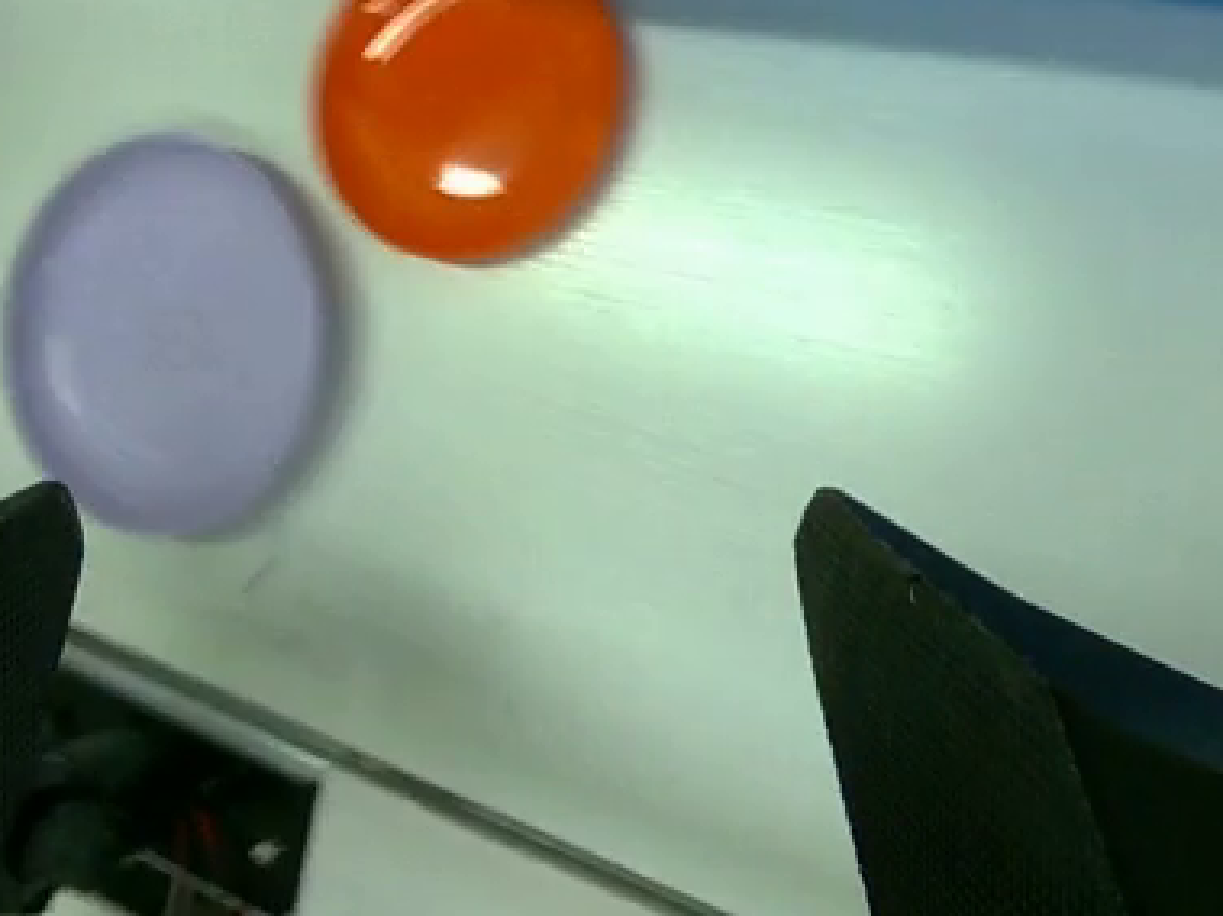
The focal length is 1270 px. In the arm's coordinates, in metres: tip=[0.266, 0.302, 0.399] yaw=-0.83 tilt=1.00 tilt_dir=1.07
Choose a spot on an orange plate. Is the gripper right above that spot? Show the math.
Orange plate: pixel (472, 79)
Spot straight below the gripper: (920, 452)
Offset right in the picture ~ -0.186 m
Offset up in the picture ~ 0.164 m
Picture right, in the arm's axes = (cos(yaw), sin(yaw)) = (cos(-0.83), sin(-0.83)) = (0.675, -0.738)
Picture up, in the arm's axes = (-sin(yaw), cos(yaw)) = (0.738, 0.675)
Move = offset right * picture right + offset up * picture up = -0.186 * (0.675, -0.738) + 0.164 * (0.738, 0.675) = (-0.005, 0.248) m
Target = tip + move = (0.266, 0.302) + (-0.005, 0.248) = (0.261, 0.550) m
Distance to move = sqrt((-0.005)**2 + 0.248**2) = 0.248 m
Lined up (within 0.02 m)? 0.248 >= 0.02, so no
